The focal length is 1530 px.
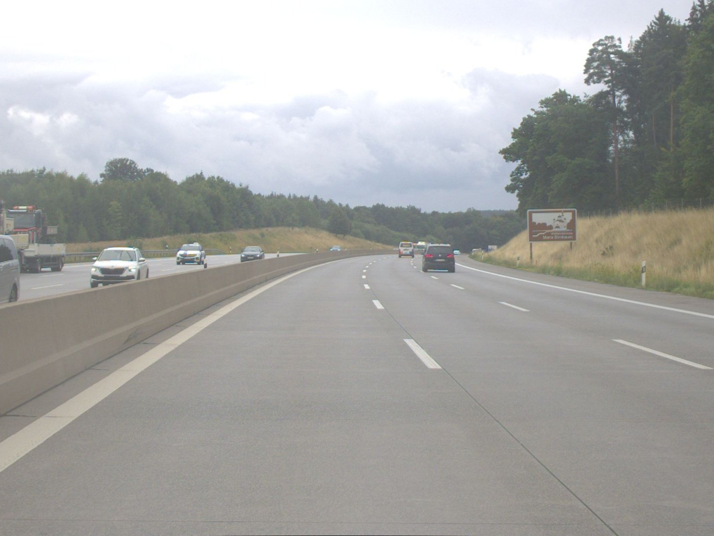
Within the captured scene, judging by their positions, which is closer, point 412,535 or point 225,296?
point 412,535

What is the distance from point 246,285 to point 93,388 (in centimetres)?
2922

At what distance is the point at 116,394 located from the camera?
50.9 feet

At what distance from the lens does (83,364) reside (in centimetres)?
1698

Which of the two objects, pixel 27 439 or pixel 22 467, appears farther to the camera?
pixel 27 439

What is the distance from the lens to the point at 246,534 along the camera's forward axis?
26.5 ft

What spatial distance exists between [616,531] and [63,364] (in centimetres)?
881

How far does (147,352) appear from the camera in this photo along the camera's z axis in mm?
21109

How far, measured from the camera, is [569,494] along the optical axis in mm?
9561

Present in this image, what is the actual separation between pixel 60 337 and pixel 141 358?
4042 millimetres

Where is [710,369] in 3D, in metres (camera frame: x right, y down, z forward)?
(4.51, 1.29, 19.58)

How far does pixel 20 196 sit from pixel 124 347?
54.4 meters

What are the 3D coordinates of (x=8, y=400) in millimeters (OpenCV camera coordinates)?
(-3001, 1129, 13115)

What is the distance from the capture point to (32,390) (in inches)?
557

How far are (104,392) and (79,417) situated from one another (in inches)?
87.3

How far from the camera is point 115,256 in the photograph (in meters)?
58.7

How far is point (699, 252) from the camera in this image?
241 feet

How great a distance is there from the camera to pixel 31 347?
48.2 ft

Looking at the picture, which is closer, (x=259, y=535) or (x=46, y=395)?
(x=259, y=535)

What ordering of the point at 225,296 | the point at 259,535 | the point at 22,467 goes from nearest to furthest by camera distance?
the point at 259,535 < the point at 22,467 < the point at 225,296

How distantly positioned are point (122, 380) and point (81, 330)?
3.70 feet

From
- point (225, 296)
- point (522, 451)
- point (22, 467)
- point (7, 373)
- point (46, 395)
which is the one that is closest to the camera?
point (22, 467)

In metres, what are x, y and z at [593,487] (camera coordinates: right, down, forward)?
(1.51, 1.39, 9.80)
